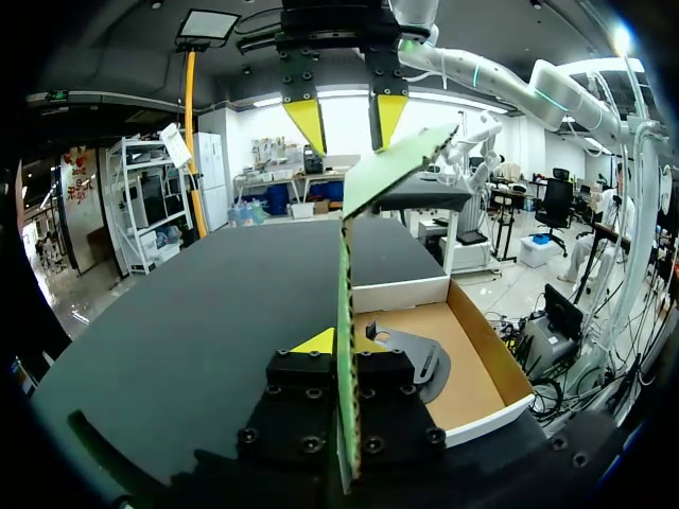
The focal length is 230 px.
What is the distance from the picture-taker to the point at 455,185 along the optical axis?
5.946ft

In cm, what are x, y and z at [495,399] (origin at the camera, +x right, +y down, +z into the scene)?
(13.8, 13.4, 13.0)

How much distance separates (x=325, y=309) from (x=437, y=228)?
199.4 centimetres

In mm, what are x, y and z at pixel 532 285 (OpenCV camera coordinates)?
(1712, 330, 1451)

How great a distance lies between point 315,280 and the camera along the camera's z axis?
0.368m

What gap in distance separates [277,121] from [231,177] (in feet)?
5.341

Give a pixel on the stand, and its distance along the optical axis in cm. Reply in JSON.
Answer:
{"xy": [419, 361], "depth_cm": 17.4}

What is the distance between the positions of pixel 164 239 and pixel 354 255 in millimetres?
3304

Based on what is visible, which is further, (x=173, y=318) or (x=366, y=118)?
(x=366, y=118)

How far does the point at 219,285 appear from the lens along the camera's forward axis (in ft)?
1.200

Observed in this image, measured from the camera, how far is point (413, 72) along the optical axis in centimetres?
346.2

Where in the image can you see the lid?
(348, 318)

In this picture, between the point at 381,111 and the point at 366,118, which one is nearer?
the point at 381,111

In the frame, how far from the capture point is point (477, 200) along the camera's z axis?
68.33 inches

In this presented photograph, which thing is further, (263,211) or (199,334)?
(263,211)

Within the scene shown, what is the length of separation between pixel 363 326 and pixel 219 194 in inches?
178.55

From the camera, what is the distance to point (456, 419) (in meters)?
0.125

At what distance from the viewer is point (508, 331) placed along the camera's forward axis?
101.3 centimetres

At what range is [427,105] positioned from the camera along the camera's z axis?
4072 millimetres
